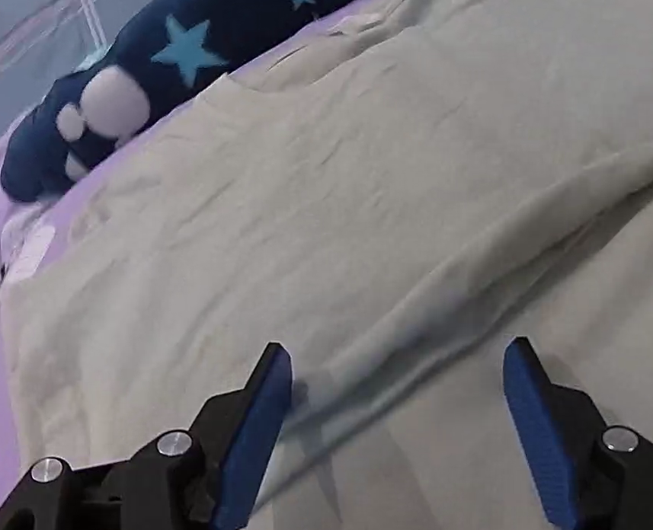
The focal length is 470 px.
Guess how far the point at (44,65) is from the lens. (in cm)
66.3 centimetres
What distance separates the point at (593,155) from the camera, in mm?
131 millimetres
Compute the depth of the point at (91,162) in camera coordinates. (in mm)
361 millimetres
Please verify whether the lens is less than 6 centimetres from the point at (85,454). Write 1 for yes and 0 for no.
0
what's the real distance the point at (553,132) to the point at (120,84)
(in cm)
30.9 centimetres
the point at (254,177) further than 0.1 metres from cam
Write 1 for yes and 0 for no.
1
